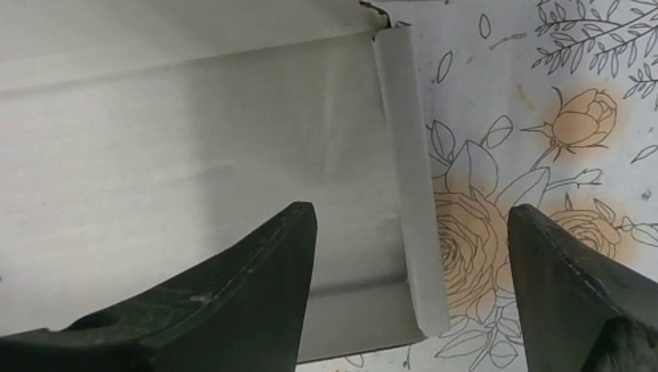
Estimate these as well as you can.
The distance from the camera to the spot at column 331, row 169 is 6 in.
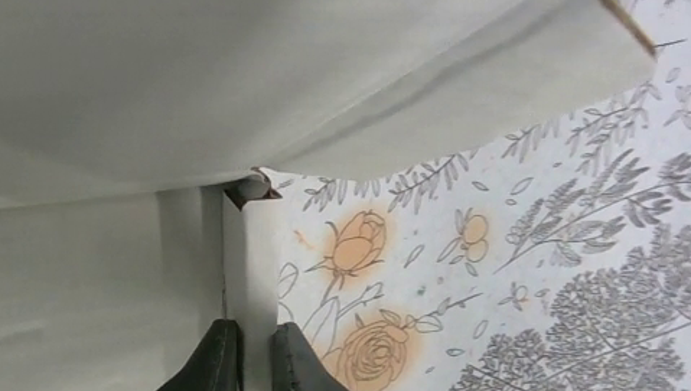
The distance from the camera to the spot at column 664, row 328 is 11 in.
